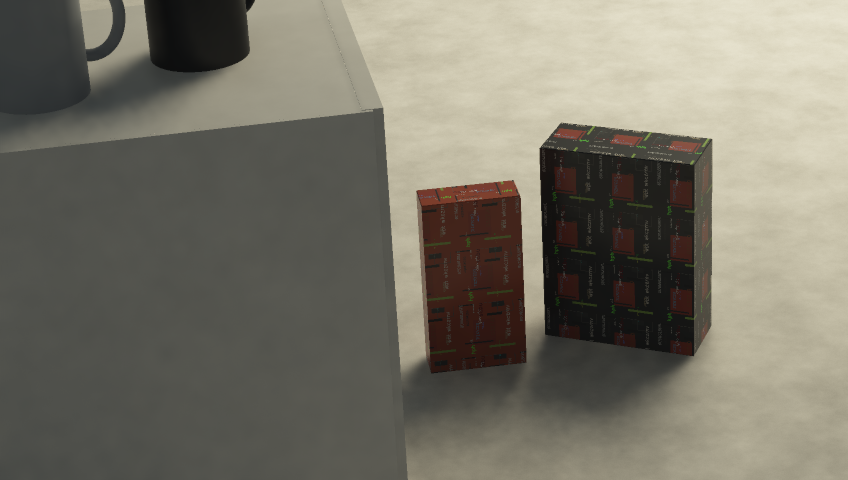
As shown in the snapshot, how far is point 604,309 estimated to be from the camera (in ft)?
7.21

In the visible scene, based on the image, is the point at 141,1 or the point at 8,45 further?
the point at 141,1

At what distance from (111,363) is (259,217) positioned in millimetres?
167

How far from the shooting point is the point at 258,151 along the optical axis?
164.5cm

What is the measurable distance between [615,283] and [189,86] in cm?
62.3

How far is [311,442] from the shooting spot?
69.35 inches

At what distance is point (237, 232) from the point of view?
1.67 meters

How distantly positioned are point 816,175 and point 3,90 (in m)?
1.18

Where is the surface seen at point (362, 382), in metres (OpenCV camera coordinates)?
(-0.049, 0.114, 1.745)

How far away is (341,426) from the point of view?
176.0cm

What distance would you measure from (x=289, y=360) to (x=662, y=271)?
1.809 ft

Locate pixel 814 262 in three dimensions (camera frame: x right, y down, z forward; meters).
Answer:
(0.421, 0.024, 2.353)

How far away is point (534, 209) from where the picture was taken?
2509mm

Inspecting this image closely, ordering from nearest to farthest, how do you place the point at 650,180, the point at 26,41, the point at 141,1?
the point at 26,41 → the point at 650,180 → the point at 141,1

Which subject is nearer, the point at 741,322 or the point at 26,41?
the point at 26,41

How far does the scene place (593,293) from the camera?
2195 mm

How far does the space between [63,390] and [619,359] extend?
0.68m

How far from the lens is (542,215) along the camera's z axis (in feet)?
7.15

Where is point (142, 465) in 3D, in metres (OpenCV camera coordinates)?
(-0.225, 0.180, 1.745)

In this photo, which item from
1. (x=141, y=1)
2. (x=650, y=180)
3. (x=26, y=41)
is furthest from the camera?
(x=141, y=1)

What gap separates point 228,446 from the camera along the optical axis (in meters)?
1.75

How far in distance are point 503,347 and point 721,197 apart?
1.483ft

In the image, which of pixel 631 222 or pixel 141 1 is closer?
pixel 631 222
